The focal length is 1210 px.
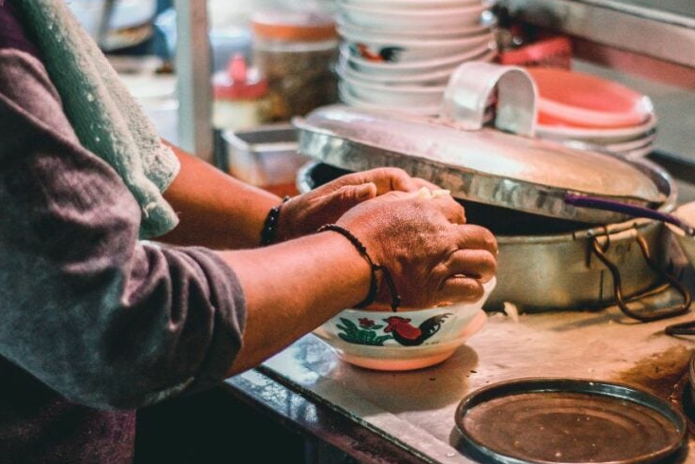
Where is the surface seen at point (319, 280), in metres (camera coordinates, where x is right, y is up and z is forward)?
(-0.03, -0.06, 1.38)

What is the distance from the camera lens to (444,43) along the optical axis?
7.85 feet

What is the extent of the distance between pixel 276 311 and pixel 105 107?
28 centimetres

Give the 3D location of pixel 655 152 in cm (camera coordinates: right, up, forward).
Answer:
(69, 18, 271)

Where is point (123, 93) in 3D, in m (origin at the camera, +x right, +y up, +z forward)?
(-0.28, 0.17, 1.50)

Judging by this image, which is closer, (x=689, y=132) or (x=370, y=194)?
(x=370, y=194)

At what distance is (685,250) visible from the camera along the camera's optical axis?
1893 mm

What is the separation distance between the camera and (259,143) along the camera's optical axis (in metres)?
2.68

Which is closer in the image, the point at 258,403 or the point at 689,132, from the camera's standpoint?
the point at 258,403

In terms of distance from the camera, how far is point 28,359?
45.8 inches

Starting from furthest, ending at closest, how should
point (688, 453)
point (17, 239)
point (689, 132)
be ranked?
point (689, 132), point (688, 453), point (17, 239)

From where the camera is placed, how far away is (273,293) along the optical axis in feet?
4.32

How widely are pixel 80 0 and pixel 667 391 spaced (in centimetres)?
270

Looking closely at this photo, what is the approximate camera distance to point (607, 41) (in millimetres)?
2584

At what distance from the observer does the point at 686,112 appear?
261 cm

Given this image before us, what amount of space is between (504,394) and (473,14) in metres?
1.09

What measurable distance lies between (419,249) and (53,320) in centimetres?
52

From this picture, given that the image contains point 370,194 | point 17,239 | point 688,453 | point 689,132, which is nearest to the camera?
point 17,239

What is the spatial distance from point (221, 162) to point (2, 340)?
5.04 feet

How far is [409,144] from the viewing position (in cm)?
183

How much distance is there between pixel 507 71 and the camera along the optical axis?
199cm

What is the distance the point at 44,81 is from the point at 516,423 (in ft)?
2.27
